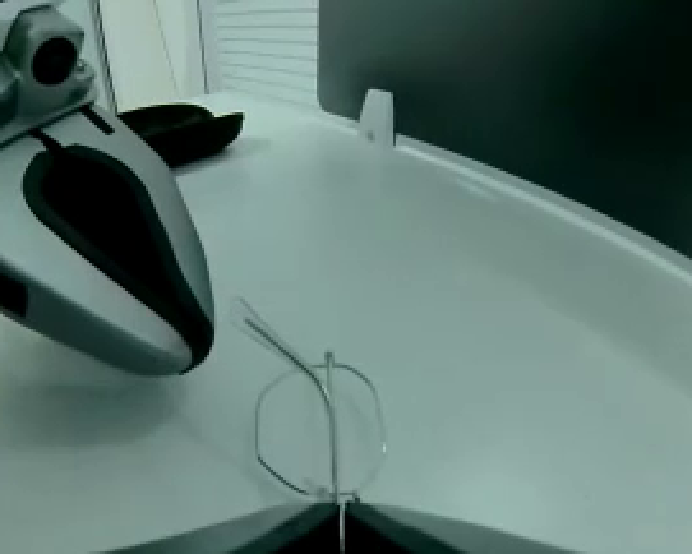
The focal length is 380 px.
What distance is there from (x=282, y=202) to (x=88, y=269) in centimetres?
18.9

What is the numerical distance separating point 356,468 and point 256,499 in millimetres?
38

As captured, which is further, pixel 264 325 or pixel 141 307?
pixel 264 325

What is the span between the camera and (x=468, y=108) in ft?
1.042

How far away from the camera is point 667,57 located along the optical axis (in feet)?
0.631

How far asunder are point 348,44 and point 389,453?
0.395m

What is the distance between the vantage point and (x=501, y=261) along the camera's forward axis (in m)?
0.239

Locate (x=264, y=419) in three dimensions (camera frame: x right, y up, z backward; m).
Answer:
(-0.033, -0.057, -0.146)

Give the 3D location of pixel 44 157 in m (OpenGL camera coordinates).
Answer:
(-0.108, 0.046, -0.117)

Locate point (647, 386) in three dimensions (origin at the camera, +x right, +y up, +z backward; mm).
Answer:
(153, -52, -161)

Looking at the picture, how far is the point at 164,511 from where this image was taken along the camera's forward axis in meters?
0.112

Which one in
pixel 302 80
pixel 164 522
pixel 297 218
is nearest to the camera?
pixel 164 522

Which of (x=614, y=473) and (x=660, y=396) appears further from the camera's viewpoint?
(x=660, y=396)

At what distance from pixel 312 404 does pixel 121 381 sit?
0.292ft

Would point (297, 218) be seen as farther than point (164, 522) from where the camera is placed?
Yes

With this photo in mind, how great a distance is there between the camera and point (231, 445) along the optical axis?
136mm

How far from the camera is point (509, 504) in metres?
0.119

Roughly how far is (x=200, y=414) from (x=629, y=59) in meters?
0.330

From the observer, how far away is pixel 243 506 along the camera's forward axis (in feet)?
0.382

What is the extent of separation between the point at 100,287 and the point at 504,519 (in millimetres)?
160

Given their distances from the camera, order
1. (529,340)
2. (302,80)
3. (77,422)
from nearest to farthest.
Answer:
(77,422), (529,340), (302,80)

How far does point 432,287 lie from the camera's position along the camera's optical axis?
21.6cm

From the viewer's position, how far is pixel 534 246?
0.256m
